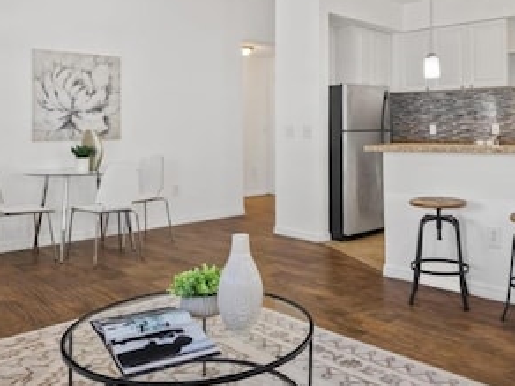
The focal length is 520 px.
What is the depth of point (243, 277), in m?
1.914
